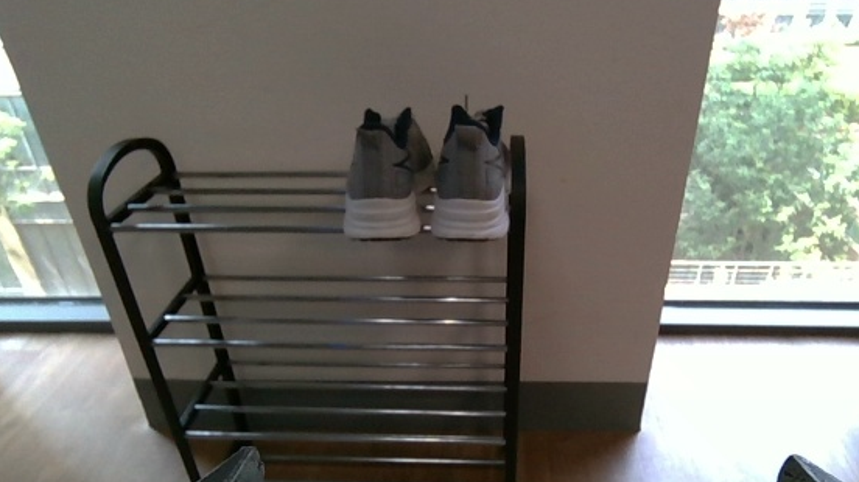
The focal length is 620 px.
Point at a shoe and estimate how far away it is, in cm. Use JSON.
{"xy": [472, 178], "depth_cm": 65.4}
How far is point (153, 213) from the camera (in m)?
0.83
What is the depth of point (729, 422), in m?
1.16
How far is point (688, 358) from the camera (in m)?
1.33
